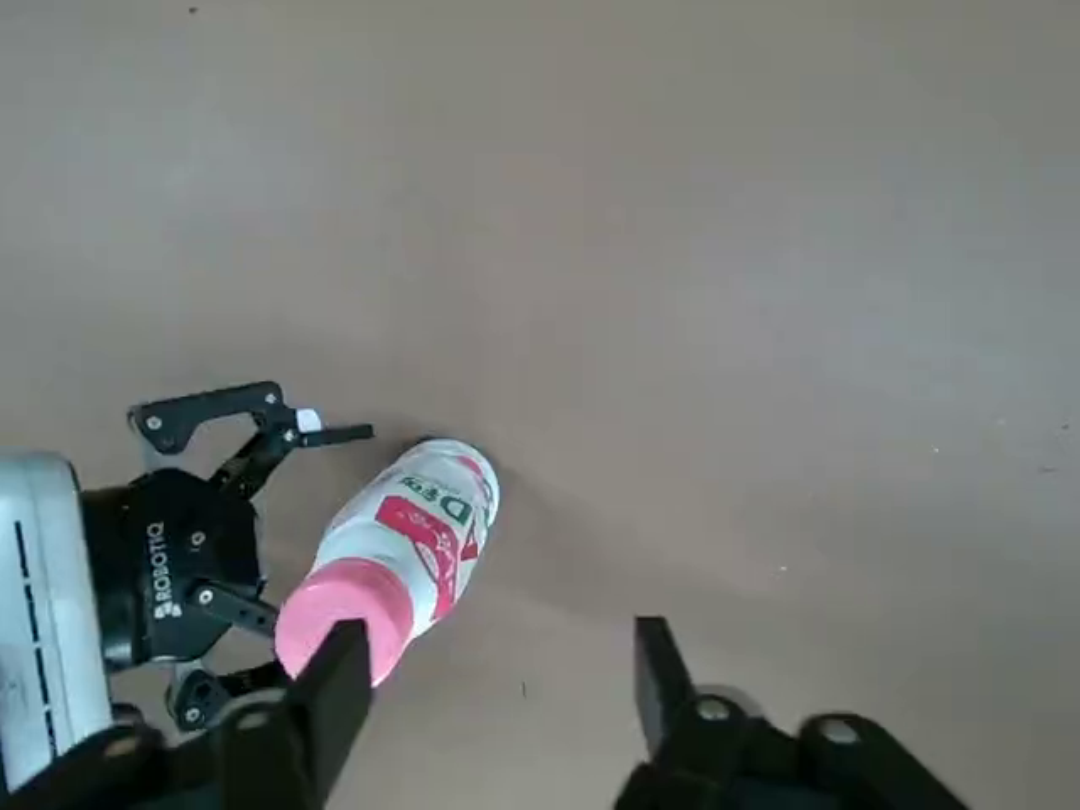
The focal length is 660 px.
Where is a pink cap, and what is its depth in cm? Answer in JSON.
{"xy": [346, 589], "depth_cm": 19.6}
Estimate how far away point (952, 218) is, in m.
0.37
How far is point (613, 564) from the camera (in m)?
0.40
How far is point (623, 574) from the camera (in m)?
0.40
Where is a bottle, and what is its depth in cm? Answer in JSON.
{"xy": [399, 552], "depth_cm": 22.2}
